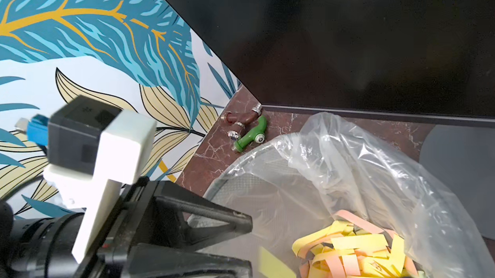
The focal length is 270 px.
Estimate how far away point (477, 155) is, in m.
0.40
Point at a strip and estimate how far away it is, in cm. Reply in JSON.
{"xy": [344, 213], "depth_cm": 33.7}
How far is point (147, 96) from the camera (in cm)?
65.3
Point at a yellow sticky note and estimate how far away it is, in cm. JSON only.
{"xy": [273, 269], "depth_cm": 35.1}
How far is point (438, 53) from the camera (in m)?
0.21
